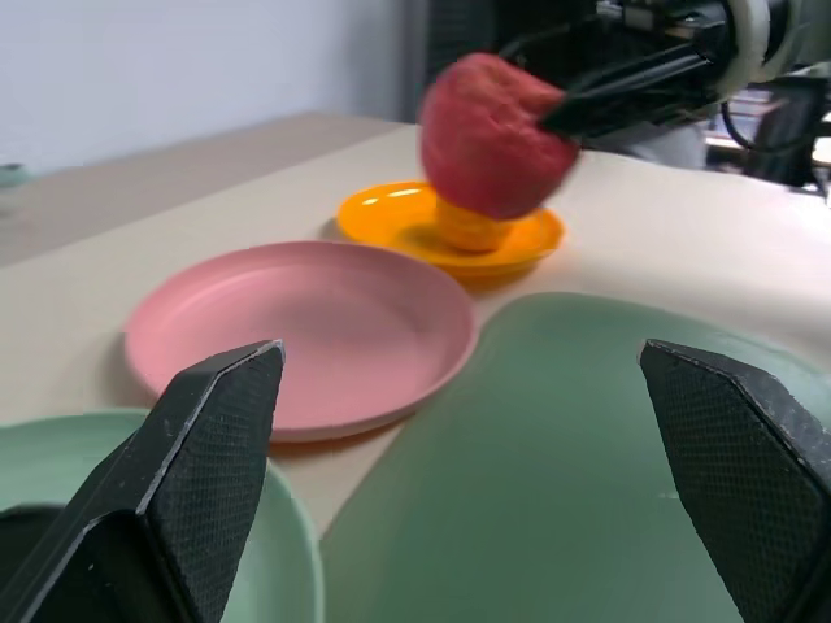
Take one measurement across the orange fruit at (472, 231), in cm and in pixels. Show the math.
Real size ~ 5.9 cm
Edge pixels: (434, 219), (502, 241)
Size in the image = sqrt((502 - 434)**2 + (241 - 219)**2) = 71 px
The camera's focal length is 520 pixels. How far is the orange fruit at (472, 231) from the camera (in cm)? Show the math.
Depth = focal length * real size / size in the image = 520 * 5.9 / 71 = 43.2 cm
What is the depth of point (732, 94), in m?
0.235
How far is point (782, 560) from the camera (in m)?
0.063
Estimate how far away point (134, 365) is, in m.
0.249
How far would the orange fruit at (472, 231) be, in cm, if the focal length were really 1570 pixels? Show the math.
Depth = focal length * real size / size in the image = 1570 * 5.9 / 71 = 130.5 cm
